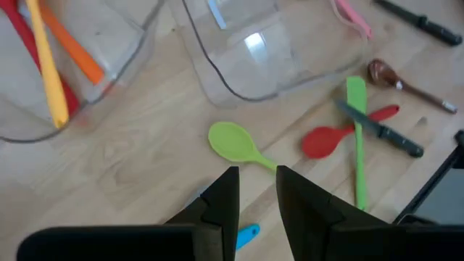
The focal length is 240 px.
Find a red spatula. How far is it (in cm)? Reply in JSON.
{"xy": [321, 141], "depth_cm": 32.4}
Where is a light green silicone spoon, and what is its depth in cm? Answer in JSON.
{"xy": [230, 141], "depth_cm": 28.5}
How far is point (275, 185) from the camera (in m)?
0.312
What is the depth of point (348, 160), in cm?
34.9
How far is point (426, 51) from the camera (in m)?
0.418
